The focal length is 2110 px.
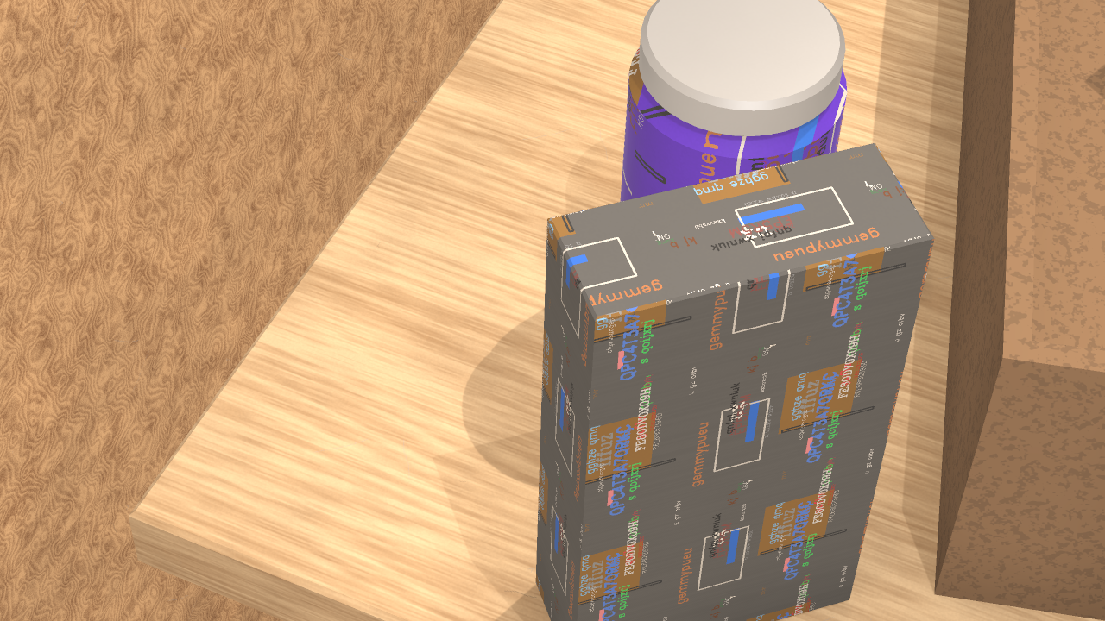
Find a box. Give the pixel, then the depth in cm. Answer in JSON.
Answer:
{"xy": [722, 390], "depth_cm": 57.0}

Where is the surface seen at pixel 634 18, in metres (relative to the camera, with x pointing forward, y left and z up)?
(0.864, -0.034, 0.120)

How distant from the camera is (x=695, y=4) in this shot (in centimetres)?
67.9

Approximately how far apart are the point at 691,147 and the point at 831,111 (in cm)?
4.8

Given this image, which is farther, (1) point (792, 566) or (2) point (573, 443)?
(1) point (792, 566)

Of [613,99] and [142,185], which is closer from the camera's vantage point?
[613,99]

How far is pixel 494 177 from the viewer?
80.3cm

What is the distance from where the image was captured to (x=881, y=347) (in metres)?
0.580

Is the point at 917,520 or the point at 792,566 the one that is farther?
the point at 917,520

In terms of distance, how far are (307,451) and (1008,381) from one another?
0.798ft

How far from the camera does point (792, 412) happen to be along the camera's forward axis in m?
0.590

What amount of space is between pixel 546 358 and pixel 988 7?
0.282 meters

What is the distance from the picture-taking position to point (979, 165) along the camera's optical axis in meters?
0.736

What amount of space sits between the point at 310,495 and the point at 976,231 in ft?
0.789

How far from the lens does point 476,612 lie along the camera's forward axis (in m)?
0.675

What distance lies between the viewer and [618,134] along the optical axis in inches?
32.28

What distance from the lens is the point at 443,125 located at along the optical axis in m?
0.821

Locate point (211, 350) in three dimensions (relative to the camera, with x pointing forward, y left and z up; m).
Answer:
(1.088, 0.175, -0.021)
